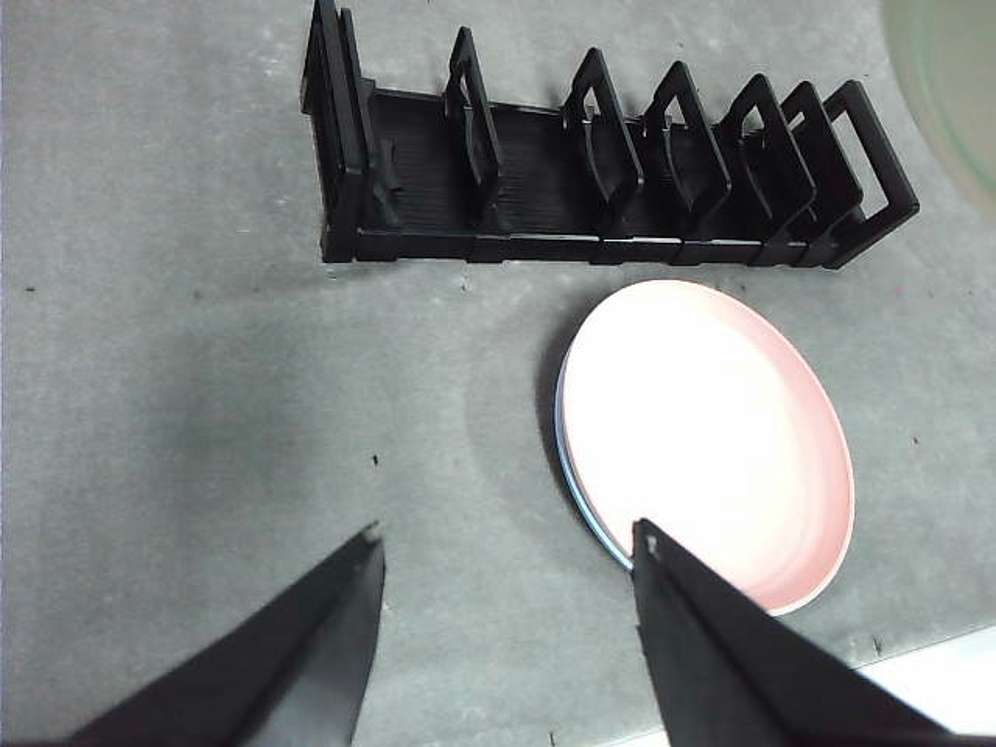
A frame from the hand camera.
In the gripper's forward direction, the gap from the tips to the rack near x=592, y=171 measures 0.370 metres.
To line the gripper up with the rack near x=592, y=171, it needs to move 0.053 metres right.
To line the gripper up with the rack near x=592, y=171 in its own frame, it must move 0.034 metres up.
